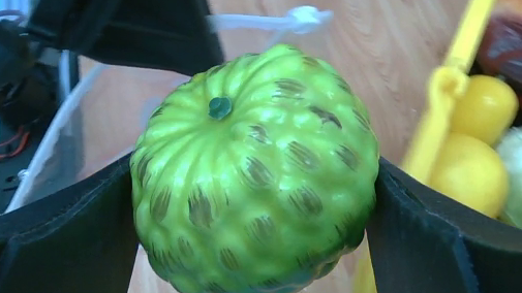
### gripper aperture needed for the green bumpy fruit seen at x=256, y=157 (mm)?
69mm

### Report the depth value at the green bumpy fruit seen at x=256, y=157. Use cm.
9.7cm

